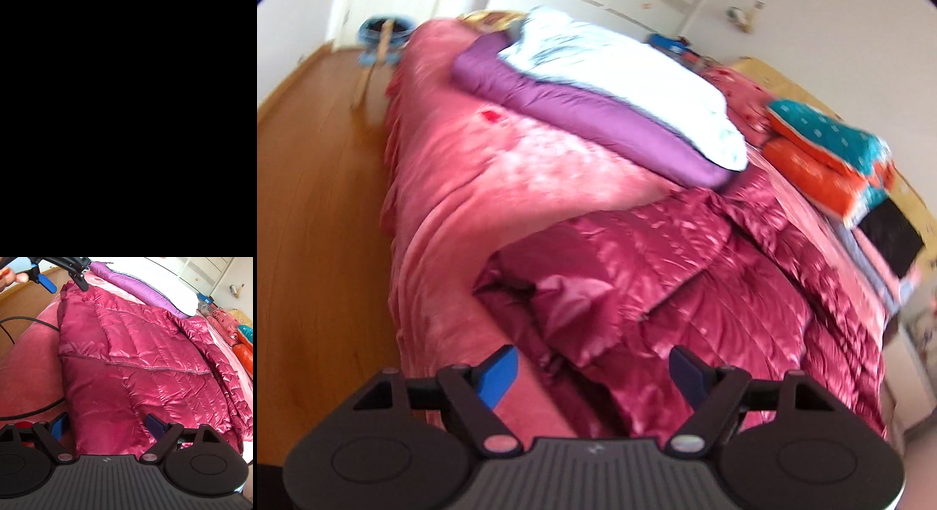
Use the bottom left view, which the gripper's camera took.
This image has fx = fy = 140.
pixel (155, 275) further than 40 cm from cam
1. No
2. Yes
2.
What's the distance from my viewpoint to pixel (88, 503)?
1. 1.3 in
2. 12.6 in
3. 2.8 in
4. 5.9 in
1.
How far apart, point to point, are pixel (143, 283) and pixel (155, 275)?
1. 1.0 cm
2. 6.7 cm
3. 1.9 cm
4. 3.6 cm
2.
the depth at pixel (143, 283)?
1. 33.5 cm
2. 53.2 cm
2.
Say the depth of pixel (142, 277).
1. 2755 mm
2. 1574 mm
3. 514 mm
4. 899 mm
3.
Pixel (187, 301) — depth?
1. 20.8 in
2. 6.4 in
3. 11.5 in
1.
